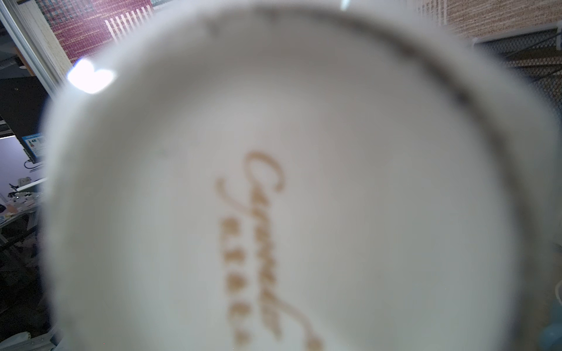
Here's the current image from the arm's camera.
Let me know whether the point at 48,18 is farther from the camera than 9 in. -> yes
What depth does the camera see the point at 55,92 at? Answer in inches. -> 22.1
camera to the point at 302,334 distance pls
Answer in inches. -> 2.4
